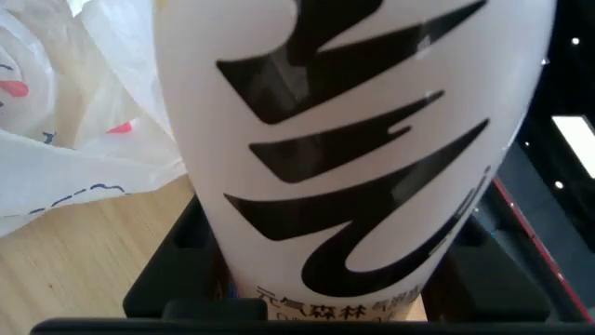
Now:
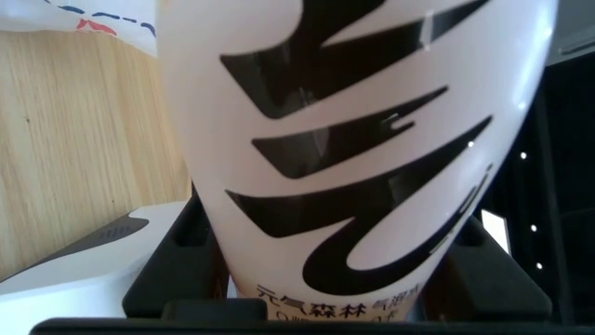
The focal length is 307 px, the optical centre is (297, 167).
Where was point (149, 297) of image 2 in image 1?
on the gripper
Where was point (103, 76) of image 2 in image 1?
[89, 227]
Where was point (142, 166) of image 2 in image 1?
hidden
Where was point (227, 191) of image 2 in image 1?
on the gripper
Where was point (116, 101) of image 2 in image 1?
[108, 240]
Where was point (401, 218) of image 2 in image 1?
moved
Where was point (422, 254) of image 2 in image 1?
on the gripper
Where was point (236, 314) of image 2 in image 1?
on the gripper
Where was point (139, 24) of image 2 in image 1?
[88, 191]
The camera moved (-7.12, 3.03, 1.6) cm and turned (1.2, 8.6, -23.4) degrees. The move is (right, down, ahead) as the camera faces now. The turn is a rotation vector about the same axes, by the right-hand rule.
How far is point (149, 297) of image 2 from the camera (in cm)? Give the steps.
Match in image 1: it moves with the camera, so can't triangulate
Depth ≈ 6.7 cm
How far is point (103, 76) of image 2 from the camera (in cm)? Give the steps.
Match in image 1: (89, 227)
Lens distortion: small
Corrected for the turn = (89, 227) rotated by (-1.2, -8.6, 23.4) degrees = (5, 132)
Shift in x = 5 - 103 = -98 px
Pixels from centre = 5 - 297 = -292 px
Depth = (focal length × move right - pixels from centre × move ahead) / shift = (307 × (-7.12) - (-292) × 1.6) / (-98) = (-2185.84 - (-467.2)) / (-98) = -1718.64 / (-98) = 17.5 cm
